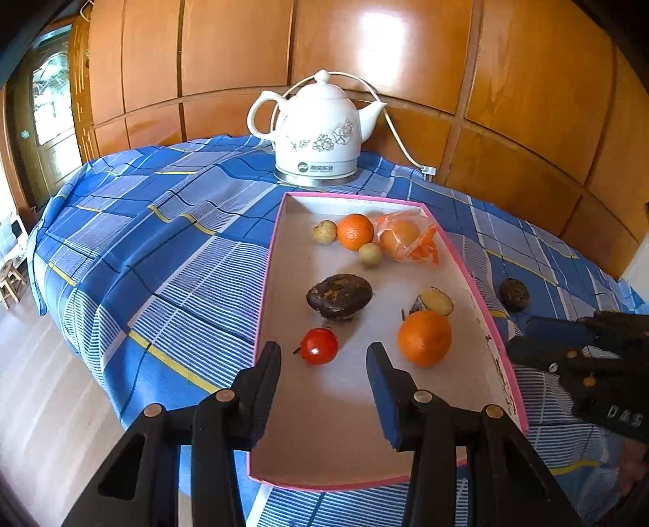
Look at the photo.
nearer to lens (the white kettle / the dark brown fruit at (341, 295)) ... The dark brown fruit.
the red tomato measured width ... 2.6 cm.
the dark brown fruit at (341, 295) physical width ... 4.3 cm.
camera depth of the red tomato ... 16.1 cm.
